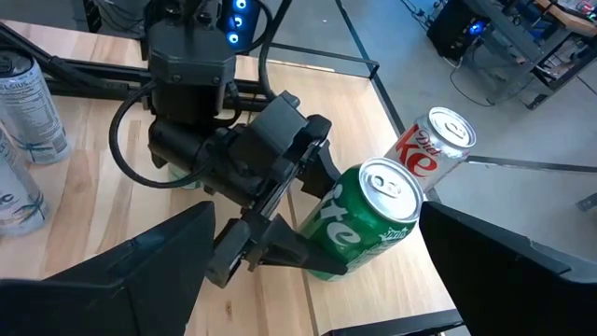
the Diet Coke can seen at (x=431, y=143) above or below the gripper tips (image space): above
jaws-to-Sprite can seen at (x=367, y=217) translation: 1.4 inches right, 2.0 inches down and 3.3 inches forward
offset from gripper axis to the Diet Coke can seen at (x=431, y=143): 4.8 inches right and 1.1 inches down
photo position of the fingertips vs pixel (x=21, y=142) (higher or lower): lower
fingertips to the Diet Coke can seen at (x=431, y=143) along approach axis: 7.6 inches
